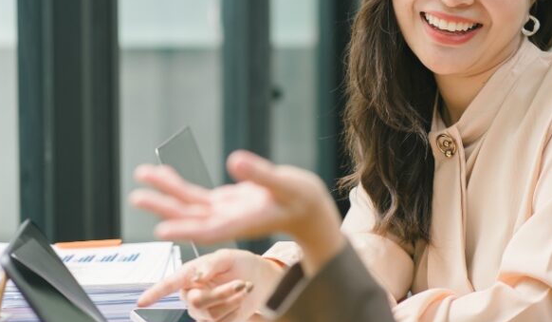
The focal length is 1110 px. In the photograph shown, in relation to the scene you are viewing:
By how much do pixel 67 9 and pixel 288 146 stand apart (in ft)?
6.93

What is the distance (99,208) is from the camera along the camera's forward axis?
2.72m

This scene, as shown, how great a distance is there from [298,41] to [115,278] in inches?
121

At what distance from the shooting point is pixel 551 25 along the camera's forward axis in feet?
6.46

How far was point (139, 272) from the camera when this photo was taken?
5.55ft

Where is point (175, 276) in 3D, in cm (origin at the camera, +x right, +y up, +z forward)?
(-14, -16, 154)

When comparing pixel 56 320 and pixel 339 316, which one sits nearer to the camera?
pixel 339 316

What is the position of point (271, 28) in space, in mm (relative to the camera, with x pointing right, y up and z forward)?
(-16, 484, 4112)

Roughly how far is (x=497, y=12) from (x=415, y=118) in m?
0.24

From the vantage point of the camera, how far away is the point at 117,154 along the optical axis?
2.76m

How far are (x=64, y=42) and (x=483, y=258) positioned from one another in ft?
4.08

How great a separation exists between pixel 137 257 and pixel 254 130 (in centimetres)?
215

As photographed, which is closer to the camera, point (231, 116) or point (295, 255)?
point (295, 255)

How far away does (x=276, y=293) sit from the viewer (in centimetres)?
100

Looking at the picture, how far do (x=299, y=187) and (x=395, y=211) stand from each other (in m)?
1.00

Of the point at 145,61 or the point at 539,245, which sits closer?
the point at 539,245

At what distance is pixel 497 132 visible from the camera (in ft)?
5.96

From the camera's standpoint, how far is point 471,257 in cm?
182

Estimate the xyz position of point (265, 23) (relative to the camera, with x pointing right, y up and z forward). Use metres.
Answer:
(-0.04, 0.48, 3.87)

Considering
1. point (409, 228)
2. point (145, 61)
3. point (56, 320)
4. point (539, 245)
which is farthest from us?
point (145, 61)

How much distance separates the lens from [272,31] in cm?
429

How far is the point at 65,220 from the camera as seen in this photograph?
2625 millimetres

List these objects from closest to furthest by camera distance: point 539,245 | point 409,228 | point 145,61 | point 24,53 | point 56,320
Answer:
1. point 56,320
2. point 539,245
3. point 409,228
4. point 24,53
5. point 145,61
